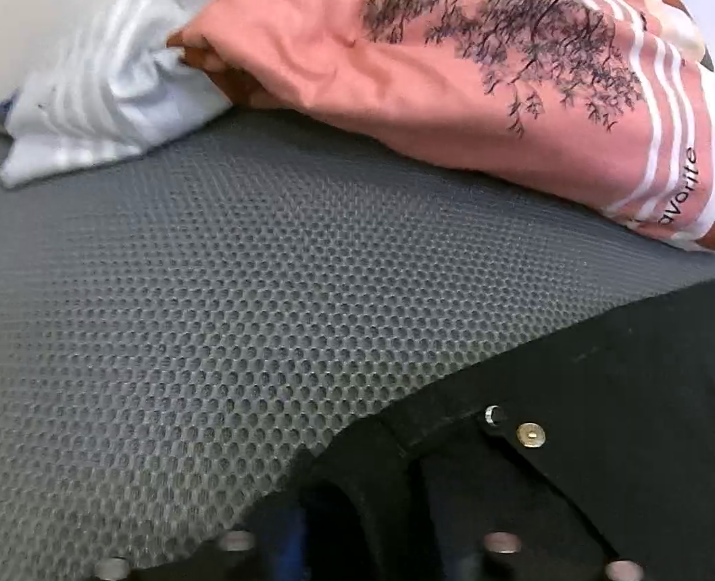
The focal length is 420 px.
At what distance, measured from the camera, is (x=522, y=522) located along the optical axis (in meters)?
0.11

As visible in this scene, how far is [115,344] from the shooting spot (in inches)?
5.45

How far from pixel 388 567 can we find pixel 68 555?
0.10m

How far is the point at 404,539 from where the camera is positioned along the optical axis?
0.302ft

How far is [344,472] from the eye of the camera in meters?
0.10

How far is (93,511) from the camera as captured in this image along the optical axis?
3.94 inches

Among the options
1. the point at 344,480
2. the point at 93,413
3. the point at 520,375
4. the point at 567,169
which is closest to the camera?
the point at 344,480

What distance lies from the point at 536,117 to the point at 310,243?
133mm

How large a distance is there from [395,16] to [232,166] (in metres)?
0.13

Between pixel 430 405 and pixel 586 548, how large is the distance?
7.7 cm

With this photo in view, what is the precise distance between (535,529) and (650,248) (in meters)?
0.26

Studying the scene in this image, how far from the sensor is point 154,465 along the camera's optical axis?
0.382 ft

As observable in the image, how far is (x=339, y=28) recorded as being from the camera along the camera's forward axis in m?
0.20

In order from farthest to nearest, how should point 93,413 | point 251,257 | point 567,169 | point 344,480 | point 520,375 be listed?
point 567,169, point 251,257, point 520,375, point 93,413, point 344,480

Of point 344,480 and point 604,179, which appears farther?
point 604,179

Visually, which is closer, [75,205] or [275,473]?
[275,473]

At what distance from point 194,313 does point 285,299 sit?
0.04 m

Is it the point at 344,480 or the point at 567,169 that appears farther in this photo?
the point at 567,169

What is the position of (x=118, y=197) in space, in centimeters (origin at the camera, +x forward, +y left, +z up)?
(18.6, 12.2, 5.2)

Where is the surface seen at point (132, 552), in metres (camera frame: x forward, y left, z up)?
(0.096, 0.072, -0.078)

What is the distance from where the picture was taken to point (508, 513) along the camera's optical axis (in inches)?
4.28

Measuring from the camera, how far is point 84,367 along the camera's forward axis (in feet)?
0.42

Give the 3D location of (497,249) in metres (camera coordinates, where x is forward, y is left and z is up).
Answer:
(0.213, -0.074, 0.023)
